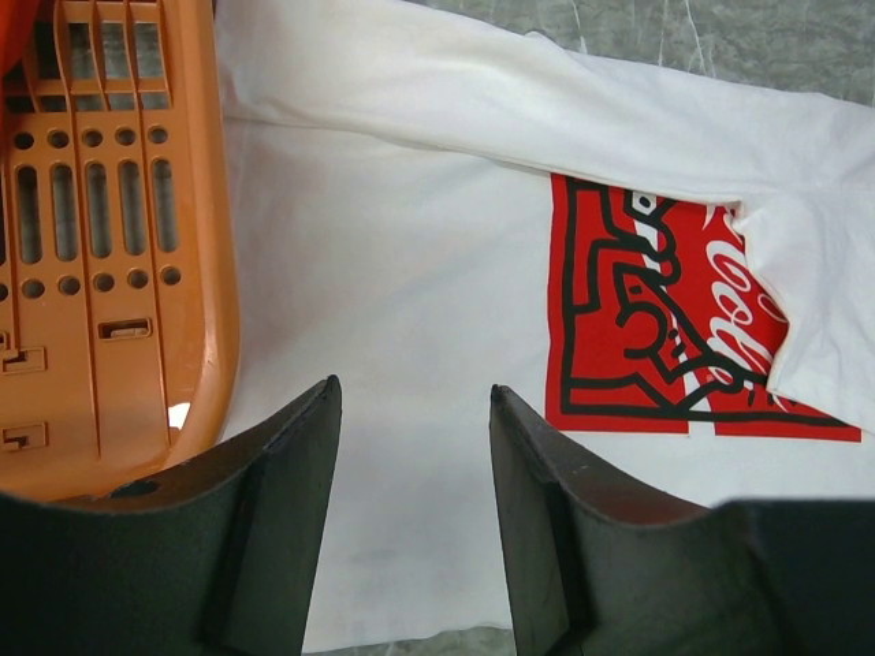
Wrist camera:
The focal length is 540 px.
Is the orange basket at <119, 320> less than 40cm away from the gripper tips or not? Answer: yes
